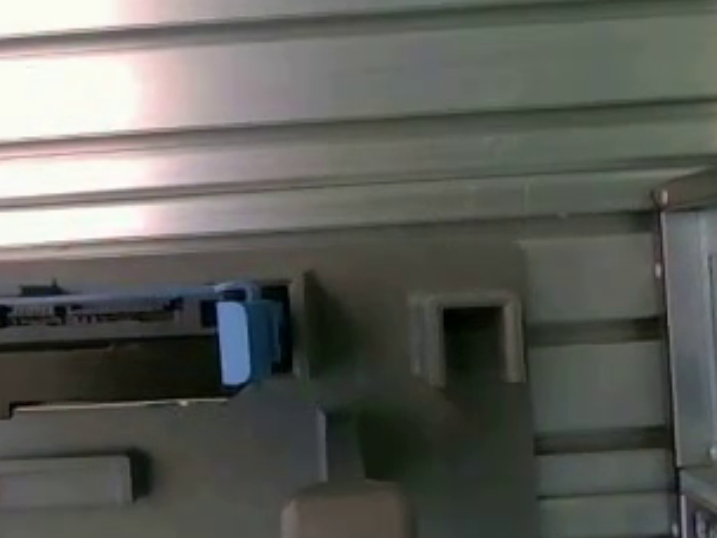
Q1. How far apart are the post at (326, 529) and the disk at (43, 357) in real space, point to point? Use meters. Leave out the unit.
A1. 0.070

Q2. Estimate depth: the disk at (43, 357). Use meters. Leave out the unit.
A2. 0.190

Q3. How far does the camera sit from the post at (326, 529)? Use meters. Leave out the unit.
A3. 0.201

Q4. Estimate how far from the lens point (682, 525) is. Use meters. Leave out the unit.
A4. 0.341

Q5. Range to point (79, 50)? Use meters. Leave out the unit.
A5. 0.346

